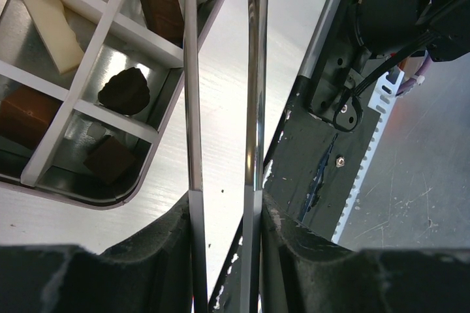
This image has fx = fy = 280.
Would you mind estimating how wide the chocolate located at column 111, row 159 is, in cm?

2.3 centimetres

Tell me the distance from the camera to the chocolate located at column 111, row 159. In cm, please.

16.8 centimetres

